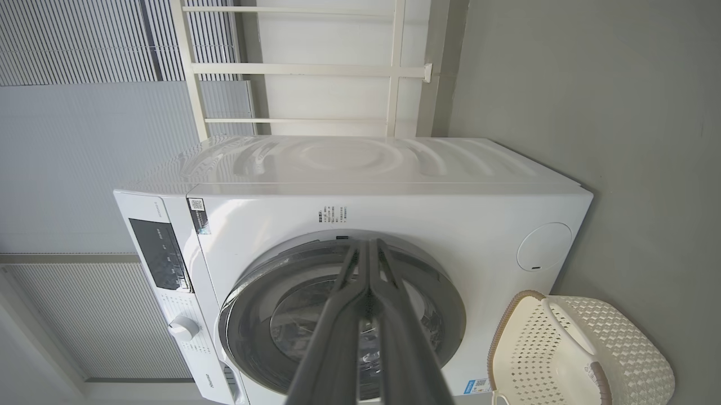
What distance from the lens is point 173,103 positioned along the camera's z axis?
109.8 cm

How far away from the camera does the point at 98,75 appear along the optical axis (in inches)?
40.91

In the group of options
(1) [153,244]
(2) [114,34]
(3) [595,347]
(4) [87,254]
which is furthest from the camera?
(4) [87,254]

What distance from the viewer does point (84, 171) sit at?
1176 millimetres

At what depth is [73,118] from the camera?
1084 millimetres

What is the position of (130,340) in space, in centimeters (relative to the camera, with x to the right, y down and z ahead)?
(-135.6, 83.2, 158.8)

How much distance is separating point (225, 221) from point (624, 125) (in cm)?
63.2

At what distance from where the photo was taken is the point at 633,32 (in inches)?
15.48

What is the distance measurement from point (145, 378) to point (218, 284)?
201.0cm

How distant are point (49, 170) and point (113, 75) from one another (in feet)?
1.827

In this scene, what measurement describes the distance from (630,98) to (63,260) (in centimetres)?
218.4

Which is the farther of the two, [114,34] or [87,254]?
[87,254]

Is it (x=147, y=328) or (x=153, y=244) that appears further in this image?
(x=147, y=328)

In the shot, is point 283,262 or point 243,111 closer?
point 283,262

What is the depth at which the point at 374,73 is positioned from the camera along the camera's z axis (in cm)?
108.6

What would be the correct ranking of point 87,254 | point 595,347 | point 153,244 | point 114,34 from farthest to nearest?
point 87,254, point 114,34, point 153,244, point 595,347

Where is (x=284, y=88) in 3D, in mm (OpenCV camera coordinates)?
(-302, -453, 1111)

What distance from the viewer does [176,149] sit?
1.165 metres

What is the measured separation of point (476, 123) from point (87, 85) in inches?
58.35

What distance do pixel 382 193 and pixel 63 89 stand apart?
1.431 meters

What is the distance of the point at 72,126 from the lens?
109.6cm

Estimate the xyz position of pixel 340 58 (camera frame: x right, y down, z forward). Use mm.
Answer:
(-72, -555, 1071)

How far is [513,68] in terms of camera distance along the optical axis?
707 millimetres
